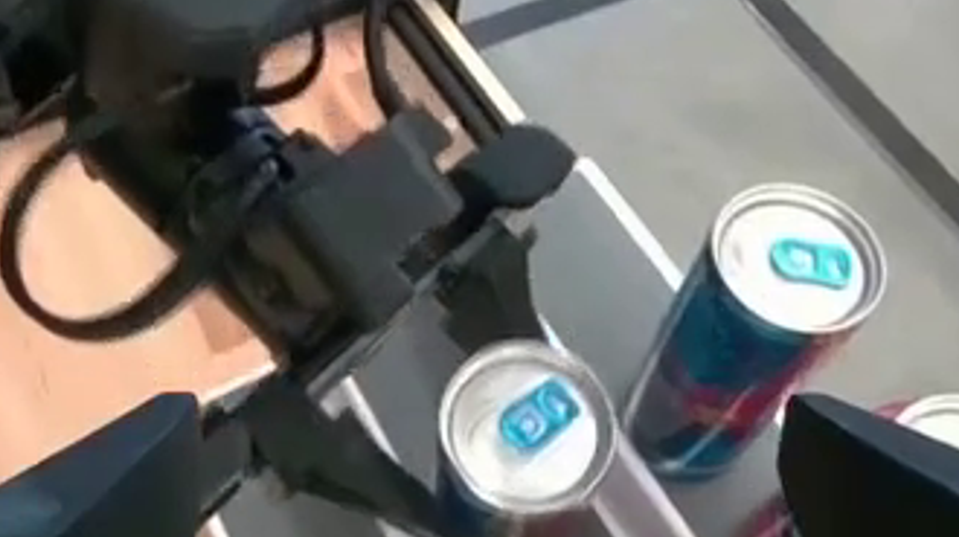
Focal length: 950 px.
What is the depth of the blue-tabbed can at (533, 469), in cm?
27.4
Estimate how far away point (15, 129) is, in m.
0.591
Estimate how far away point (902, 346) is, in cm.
151.9
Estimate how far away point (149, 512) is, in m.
0.087
